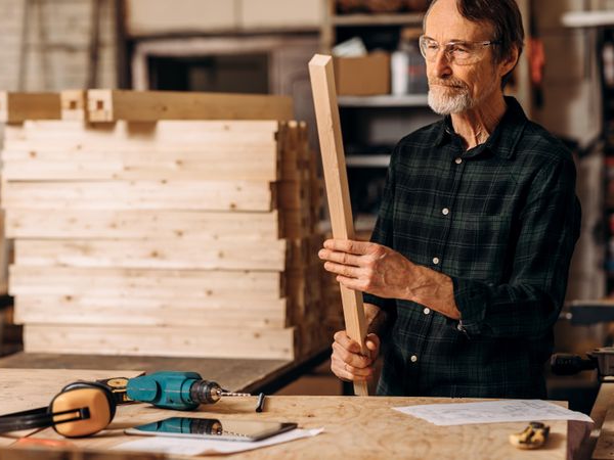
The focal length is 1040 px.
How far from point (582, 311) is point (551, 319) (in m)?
1.85

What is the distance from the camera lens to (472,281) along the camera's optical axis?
2.29 metres

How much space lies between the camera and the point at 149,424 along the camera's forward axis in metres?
2.06

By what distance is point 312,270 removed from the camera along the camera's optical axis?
370 cm

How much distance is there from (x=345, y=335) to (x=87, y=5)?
606cm

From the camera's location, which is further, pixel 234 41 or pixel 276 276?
pixel 234 41

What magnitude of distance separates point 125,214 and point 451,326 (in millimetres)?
1444

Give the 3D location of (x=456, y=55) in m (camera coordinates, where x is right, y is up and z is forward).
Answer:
(0.36, 0.42, 2.50)

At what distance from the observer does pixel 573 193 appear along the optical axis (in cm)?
245

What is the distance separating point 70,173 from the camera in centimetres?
359

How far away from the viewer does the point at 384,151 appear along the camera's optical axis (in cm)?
719

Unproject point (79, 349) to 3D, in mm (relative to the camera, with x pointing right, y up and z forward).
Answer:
(-795, -416, 3634)

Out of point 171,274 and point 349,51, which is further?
point 349,51

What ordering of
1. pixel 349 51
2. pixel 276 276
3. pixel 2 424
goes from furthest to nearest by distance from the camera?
pixel 349 51 > pixel 276 276 > pixel 2 424

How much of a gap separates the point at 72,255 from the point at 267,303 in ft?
2.35

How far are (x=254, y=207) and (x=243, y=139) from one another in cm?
23

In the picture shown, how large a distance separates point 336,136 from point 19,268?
1857mm

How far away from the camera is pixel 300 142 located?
364 centimetres

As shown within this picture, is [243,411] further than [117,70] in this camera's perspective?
No

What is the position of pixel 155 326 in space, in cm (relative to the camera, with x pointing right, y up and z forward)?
(-52, -33, 355)

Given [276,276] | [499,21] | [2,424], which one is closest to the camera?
[2,424]

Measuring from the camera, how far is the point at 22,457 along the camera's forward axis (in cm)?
169

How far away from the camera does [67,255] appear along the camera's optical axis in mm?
3615
